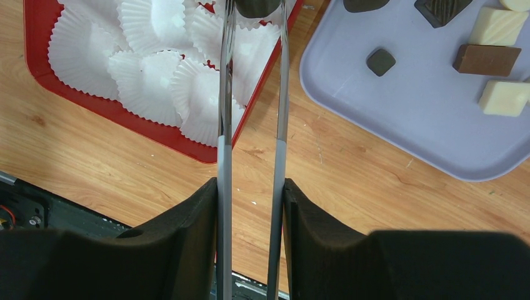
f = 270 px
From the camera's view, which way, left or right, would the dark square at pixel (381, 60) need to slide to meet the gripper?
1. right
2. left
2
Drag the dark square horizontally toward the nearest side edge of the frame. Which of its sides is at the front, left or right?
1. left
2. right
2
